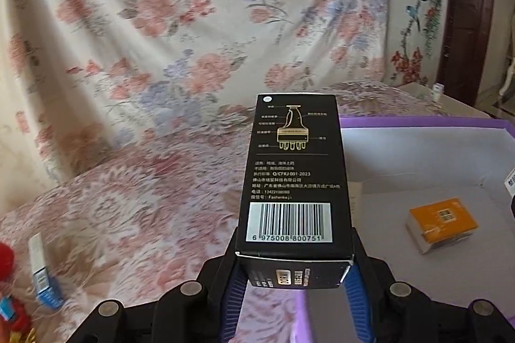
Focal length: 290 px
Q: Jaw opening for the black box at (x=296, y=184), in mm? Tell me briefly.
A: Around 37 millimeters, I'd say.
Q: What distance separates the black box at (x=296, y=184) from the camera, in mm? Tell me briefly.
A: Estimated at 101 millimeters.
